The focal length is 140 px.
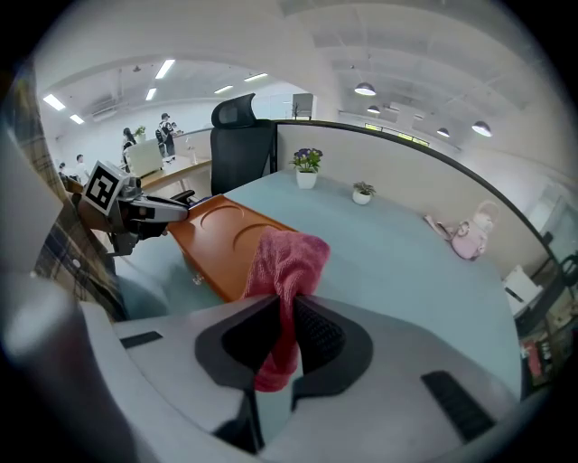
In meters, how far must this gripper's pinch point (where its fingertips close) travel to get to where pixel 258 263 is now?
0.034

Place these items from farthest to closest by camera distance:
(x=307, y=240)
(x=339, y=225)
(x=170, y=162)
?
1. (x=170, y=162)
2. (x=339, y=225)
3. (x=307, y=240)

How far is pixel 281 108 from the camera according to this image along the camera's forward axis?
3.939 m

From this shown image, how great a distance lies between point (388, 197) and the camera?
1.629ft

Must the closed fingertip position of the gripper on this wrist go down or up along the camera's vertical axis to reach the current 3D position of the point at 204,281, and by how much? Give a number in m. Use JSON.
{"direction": "down", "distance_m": 0.044}

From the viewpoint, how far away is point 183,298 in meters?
0.182

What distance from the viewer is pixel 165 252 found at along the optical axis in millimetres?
250

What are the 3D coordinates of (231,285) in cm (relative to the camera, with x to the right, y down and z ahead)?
(-6.9, 6.8, 14.8)

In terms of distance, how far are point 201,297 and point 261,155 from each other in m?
0.634

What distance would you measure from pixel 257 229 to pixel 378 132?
58.4 cm

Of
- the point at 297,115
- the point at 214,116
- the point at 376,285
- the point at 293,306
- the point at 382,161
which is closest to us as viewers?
the point at 293,306

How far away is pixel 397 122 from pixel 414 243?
19.891ft

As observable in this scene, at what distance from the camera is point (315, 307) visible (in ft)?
0.268

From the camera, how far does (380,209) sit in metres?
0.438

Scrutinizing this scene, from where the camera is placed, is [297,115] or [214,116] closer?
[214,116]

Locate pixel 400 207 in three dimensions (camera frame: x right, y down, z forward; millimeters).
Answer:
(454, -83, 462)

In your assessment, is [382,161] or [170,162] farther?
[170,162]

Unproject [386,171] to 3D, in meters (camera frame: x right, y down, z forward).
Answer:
(0.389, -0.226, 0.452)

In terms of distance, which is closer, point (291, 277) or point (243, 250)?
point (291, 277)

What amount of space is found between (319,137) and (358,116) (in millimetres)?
5871

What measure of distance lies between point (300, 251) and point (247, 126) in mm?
759

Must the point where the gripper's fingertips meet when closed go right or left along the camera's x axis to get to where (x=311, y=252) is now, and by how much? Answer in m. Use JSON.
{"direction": "right", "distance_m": 0.026}

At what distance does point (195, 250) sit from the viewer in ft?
0.597

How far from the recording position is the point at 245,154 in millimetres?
662

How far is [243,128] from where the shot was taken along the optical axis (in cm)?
61.5

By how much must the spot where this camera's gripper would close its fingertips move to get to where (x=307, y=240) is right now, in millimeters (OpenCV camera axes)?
(24, -42, 18)
